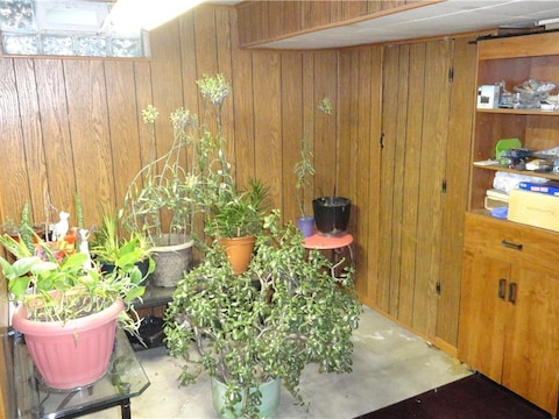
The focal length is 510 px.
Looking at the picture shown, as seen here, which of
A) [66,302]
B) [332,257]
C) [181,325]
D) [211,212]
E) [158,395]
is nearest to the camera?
[66,302]

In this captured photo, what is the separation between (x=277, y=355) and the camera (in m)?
2.17

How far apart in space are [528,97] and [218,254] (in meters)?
1.74

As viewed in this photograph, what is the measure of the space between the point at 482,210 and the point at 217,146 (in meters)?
1.75

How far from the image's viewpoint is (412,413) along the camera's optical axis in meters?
2.61

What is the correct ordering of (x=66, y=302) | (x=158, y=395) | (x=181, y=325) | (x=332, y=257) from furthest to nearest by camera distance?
(x=332, y=257), (x=158, y=395), (x=181, y=325), (x=66, y=302)

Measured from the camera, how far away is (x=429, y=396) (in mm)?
2756

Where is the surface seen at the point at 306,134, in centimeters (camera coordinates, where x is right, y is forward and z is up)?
(21, 385, 57)

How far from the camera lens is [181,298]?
2.29 meters

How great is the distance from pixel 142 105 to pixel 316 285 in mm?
1748

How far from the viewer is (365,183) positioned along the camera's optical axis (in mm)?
3757

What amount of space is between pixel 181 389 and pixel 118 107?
5.74ft

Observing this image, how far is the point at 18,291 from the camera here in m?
1.46

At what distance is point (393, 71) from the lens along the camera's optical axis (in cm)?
334

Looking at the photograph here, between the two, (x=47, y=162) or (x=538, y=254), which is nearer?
(x=538, y=254)

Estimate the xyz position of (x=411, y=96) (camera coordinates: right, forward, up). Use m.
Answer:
(0.85, 3.21, 0.73)

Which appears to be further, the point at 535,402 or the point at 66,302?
the point at 535,402

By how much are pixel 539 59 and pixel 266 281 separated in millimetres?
1832

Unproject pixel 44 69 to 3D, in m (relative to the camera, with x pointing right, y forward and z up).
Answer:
(-1.36, 2.99, 0.81)

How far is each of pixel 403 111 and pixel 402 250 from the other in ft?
3.12

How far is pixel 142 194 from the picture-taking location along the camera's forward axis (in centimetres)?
299

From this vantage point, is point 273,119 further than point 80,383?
Yes

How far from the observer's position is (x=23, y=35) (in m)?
2.95
